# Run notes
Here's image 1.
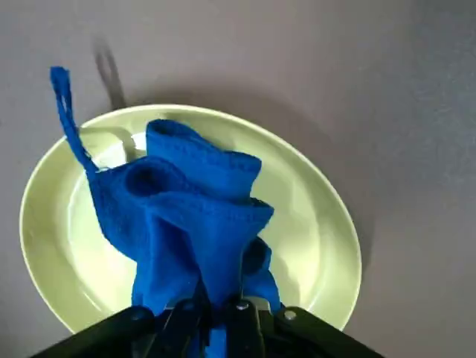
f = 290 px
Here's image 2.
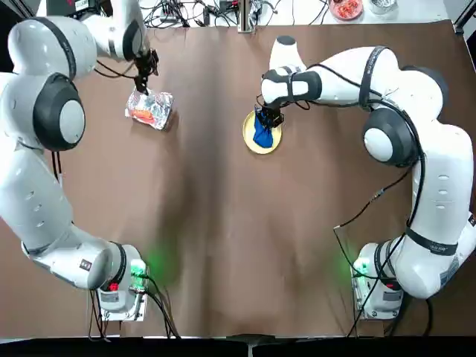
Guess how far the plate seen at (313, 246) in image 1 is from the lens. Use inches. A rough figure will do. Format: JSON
{"estimate_in": 6}

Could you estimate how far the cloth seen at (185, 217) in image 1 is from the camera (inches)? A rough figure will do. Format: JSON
{"estimate_in": 5}

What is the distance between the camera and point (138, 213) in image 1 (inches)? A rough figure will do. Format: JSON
{"estimate_in": 5}

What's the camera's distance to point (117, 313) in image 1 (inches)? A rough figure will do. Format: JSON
{"estimate_in": 4}

